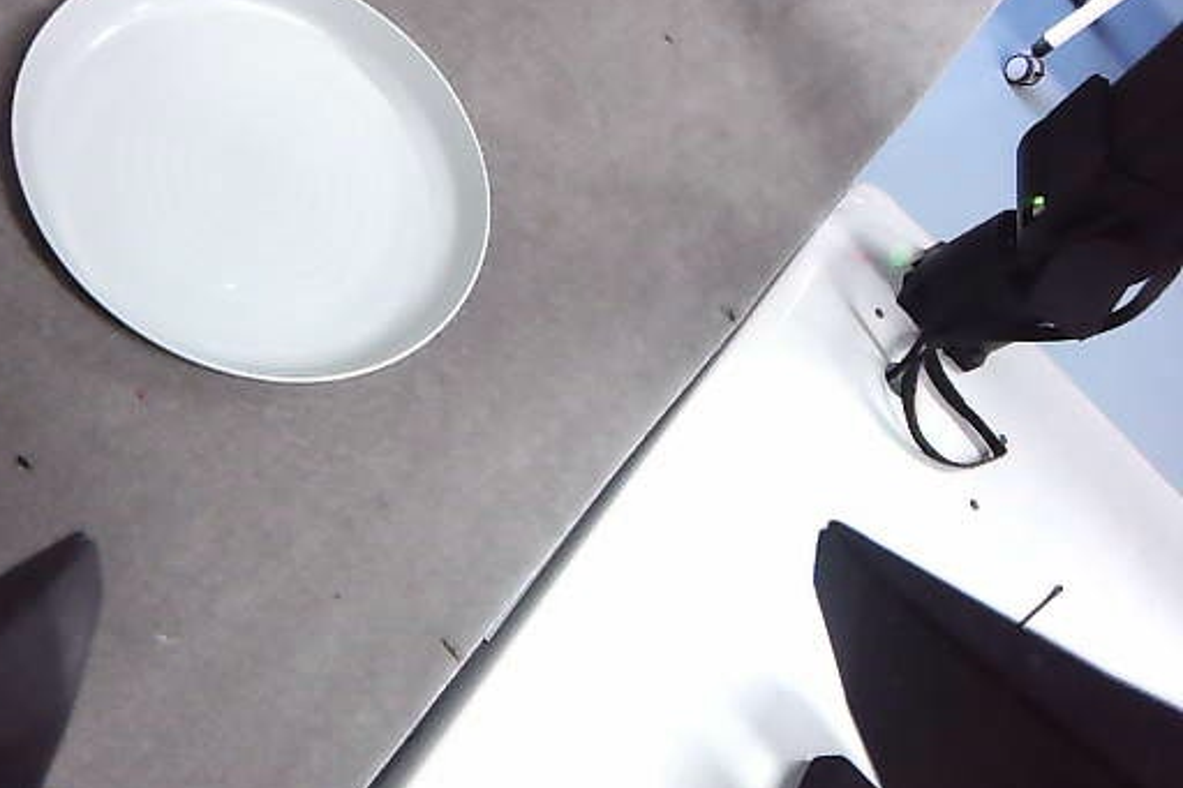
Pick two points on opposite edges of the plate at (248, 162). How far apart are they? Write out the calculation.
Real span ≈ 19.0 cm
Opposite edges: (27, 56), (477, 281)
Span in pixels = √((477 - 27)² + (281 - 56)²) = 503 px
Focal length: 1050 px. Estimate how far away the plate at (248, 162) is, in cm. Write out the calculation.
Depth = focal length × real span / span in pixels = 1050 × 19.0 / 503 = 39.7 cm
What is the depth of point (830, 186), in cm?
58.2
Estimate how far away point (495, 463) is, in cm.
41.8
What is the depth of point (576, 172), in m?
0.502
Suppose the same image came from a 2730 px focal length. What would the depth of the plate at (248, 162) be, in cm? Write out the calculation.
Depth = focal length × real span / span in pixels = 2730 × 19.0 / 503 = 103.1 cm
